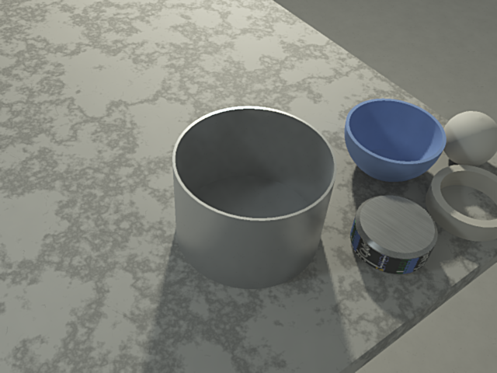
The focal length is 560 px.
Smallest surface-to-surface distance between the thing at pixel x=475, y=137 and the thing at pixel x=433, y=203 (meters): 0.006
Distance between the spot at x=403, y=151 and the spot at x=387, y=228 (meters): 0.159
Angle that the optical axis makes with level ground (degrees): 46
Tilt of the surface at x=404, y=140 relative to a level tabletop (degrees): 51
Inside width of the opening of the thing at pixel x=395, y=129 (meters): 0.107
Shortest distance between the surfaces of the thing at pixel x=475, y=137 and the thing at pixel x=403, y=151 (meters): 0.015
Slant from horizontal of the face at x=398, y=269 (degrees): 90
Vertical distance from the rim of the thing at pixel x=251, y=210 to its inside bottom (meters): 0.099
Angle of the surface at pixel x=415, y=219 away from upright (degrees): 90
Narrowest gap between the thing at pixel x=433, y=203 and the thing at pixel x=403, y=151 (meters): 0.010
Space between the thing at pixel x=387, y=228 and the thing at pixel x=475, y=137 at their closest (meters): 0.107
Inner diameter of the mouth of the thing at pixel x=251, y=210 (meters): 0.150
